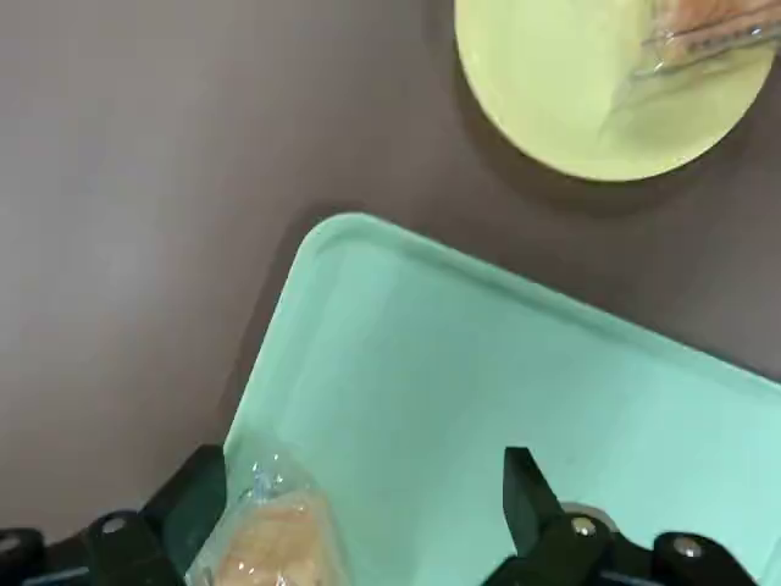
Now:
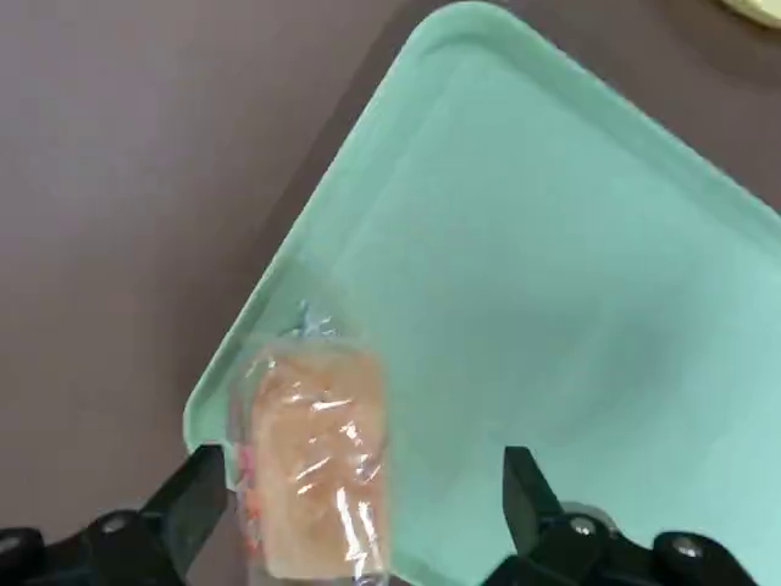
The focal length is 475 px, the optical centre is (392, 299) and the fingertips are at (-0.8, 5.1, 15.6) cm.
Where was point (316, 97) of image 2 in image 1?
[238, 303]
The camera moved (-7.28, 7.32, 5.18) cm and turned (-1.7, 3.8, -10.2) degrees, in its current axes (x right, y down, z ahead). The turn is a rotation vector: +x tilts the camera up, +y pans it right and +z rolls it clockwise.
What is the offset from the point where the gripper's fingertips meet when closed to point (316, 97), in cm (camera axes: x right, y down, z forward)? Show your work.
In image 1: (238, 303)
Lens distortion: small
Corrected for the turn = (238, 303) rotated by (1.7, -3.8, 10.2) degrees = (205, 258)
Disparity in y = 258 - 97 = 161 px
Pixels from centre = 258 - 299 = -41 px
Depth = (focal length * move down - pixels from centre * move ahead) / disparity = (475 * 7.32 - (-41) * 5.18) / 161 = (3477 - (-212.38)) / 161 = 3689.38 / 161 = 22.9 cm
Right of the camera = (x - centre x) * depth / focal length = (316 - 392) * 22.9 / 475 = -3.7 cm
Down from the camera = (y - centre y) * depth / focal length = (97 - 299) * 22.9 / 475 = -9.7 cm
Offset = (right, down, depth) - fingertips = (-3.7, -9.7, 22.9) - (-0.8, 5.1, 15.6) = (-2.9, -14.8, 7.3) cm
Would closing now pinch that exact spot? no
